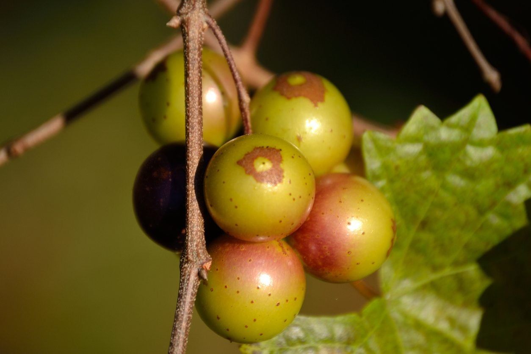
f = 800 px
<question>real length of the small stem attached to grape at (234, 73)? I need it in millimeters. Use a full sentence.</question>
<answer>The overall length of the small stem attached to grape at (234, 73) works out to 24 millimeters.</answer>
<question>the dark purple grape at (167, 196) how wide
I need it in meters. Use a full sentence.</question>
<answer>The dark purple grape at (167, 196) is roughly 0.020 meters across.</answer>
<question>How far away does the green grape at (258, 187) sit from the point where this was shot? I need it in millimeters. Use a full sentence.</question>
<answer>The green grape at (258, 187) lies at roughly 138 millimeters from the camera.</answer>
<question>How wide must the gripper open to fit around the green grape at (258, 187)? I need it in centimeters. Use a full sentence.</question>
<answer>Width-wise, the green grape at (258, 187) comes in at 1.9 centimeters.</answer>
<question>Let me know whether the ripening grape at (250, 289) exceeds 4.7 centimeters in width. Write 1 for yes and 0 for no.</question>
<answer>0</answer>
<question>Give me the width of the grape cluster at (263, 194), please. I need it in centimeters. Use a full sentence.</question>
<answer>The grape cluster at (263, 194) is approximately 5.2 centimeters in width.</answer>
